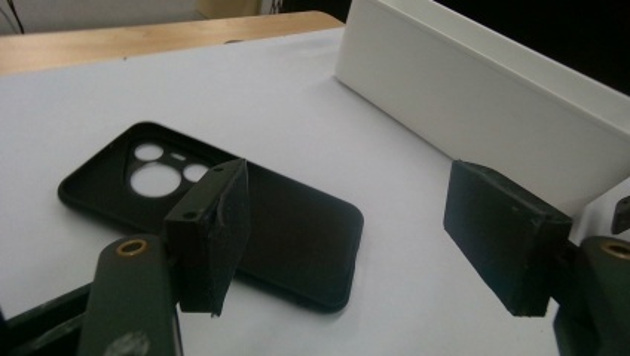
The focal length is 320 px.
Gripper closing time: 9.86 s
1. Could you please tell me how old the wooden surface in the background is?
Can't tell from the photo.
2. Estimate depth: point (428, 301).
Estimated at 19.4 cm.
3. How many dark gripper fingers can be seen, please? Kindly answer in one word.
Two
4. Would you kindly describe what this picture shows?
A black phone case with camera cutouts lies on a white surface near a long white box.
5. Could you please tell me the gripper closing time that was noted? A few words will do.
9.86 s
